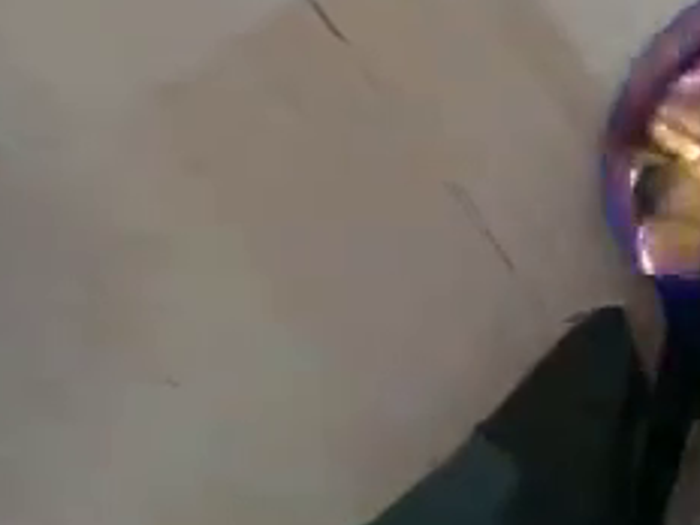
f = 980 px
The camera's distance to the spot at pixel column 206, row 131 comes out to 112 mm.
The spot at pixel column 49, row 475 lies at roughly 110 mm from the camera.
From the lens, the spot at pixel column 179, row 369 is about 108 mm away.
Looking at the spot at pixel column 580, row 354 and the spot at pixel column 4, row 408, the one further back is the spot at pixel column 4, row 408.
Along the camera's viewing axis, the spot at pixel column 553, row 73 is 104 mm out.
The depth at the spot at pixel column 31, row 43 is 118 mm.
As the crow flies, the spot at pixel column 580, row 354 to the spot at pixel column 4, row 408 is 60 mm.
